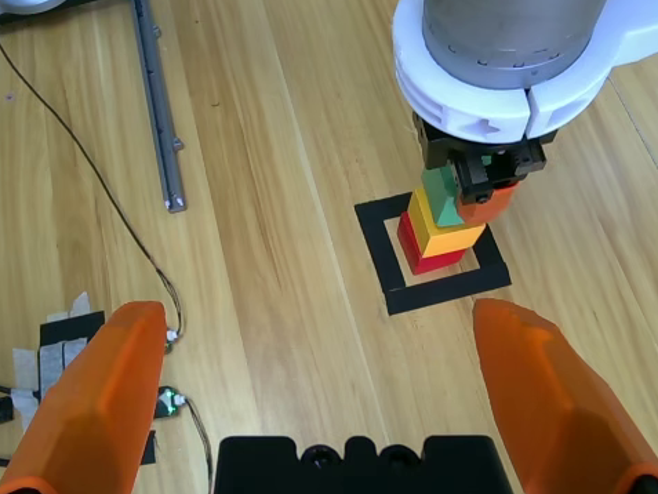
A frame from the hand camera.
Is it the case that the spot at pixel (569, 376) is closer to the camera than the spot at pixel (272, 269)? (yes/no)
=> Yes.
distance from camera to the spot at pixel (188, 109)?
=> 51.4 centimetres.
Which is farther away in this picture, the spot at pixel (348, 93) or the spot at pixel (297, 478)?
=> The spot at pixel (348, 93).
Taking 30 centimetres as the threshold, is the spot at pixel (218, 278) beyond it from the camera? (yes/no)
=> Yes.
